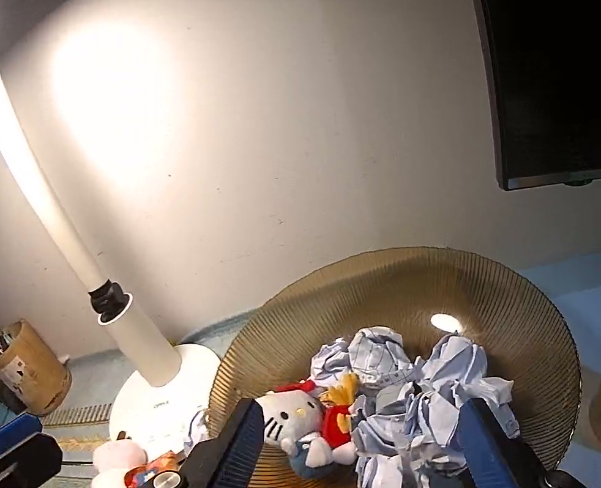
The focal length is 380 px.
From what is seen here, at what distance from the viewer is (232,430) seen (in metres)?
0.09

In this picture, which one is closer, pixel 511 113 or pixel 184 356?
pixel 511 113

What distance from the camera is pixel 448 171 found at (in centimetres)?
32.4

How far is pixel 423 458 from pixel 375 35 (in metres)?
0.30

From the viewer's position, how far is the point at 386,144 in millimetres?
319

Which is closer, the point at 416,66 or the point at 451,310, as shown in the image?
the point at 416,66

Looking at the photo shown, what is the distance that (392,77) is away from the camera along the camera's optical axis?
287 mm

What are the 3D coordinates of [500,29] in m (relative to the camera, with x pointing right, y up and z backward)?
(0.103, 0.126, -0.165)

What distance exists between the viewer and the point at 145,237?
15.11 inches

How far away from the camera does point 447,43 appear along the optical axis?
26.5 centimetres

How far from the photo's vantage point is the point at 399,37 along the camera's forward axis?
268mm

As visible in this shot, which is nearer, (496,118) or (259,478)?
(496,118)

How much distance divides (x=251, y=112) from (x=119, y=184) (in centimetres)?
15.5

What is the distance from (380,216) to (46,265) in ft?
1.36

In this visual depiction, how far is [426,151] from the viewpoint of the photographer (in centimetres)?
31.8

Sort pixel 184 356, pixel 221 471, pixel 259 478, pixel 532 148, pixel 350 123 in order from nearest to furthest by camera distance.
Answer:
pixel 221 471 → pixel 532 148 → pixel 259 478 → pixel 350 123 → pixel 184 356

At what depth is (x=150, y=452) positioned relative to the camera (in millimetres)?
308

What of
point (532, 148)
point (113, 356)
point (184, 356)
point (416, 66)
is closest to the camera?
point (532, 148)

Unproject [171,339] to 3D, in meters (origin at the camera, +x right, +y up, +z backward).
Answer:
(-0.170, -0.116, -0.457)

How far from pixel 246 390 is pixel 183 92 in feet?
0.86

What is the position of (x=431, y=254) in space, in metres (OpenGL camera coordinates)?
(0.118, -0.008, -0.329)

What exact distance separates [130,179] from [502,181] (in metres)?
0.33

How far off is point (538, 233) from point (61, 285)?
0.58 m
